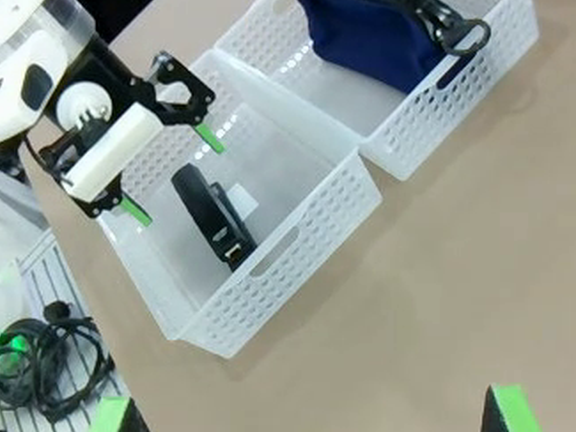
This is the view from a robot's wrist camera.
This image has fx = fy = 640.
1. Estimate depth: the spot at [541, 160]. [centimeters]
48.2 centimeters
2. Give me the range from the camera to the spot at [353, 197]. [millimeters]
522 millimeters
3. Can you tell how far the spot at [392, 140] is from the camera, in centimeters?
50.5 centimeters
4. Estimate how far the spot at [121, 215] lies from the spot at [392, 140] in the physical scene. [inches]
13.2 inches
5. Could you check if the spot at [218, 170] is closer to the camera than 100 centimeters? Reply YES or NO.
YES
